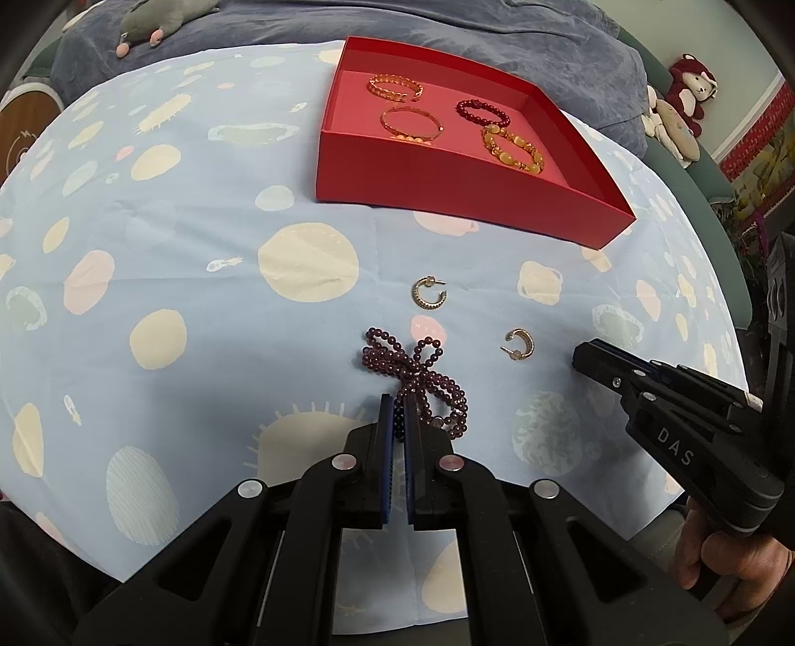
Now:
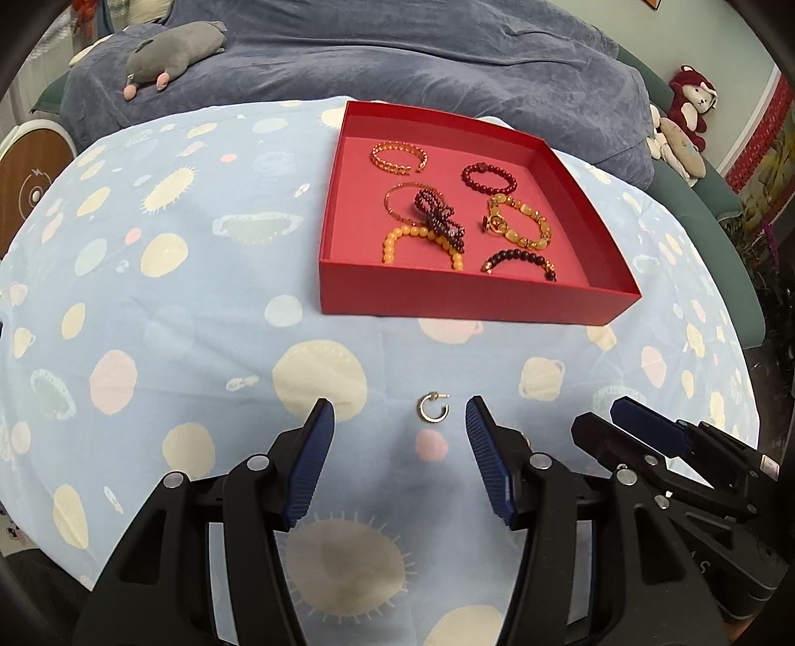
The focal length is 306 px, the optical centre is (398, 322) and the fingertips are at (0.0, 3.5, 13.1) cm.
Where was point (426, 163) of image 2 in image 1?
[421, 93]
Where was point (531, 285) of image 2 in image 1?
[527, 179]
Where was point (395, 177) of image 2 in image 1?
[391, 102]
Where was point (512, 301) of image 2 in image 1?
[508, 197]
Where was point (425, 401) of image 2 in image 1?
[420, 285]
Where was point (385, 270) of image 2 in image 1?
[386, 143]
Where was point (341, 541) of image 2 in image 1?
[315, 435]
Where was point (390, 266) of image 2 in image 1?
[391, 140]
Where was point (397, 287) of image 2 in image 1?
[396, 167]
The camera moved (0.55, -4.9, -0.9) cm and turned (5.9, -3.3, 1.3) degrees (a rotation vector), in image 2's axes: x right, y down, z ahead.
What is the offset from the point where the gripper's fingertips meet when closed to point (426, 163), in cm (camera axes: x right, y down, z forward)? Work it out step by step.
In image 1: (421, 93)
Lens distortion: too large to triangulate
Estimated depth ≈ 28.2 cm
Right of the camera ≈ 2.9 cm
Down from the camera ≈ -16.3 cm
From the fingertips = (right, down, depth) - fingertips = (2.9, -16.3, 28.2) - (0.0, 3.5, 13.1) = (2.9, -19.8, 15.1) cm
Would the fingertips close on that exact spot? no
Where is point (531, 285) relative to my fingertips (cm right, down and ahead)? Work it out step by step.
In image 1: (527, 179)
Lens distortion: too large to triangulate
Estimated depth ≈ 17.0 cm
Right of the camera ≈ 8.0 cm
Down from the camera ≈ -2.2 cm
From the fingertips = (right, down, depth) - fingertips = (8.0, -2.2, 17.0) - (0.0, 3.5, 13.1) = (8.0, -5.7, 3.9) cm
Would the fingertips close on that exact spot? no
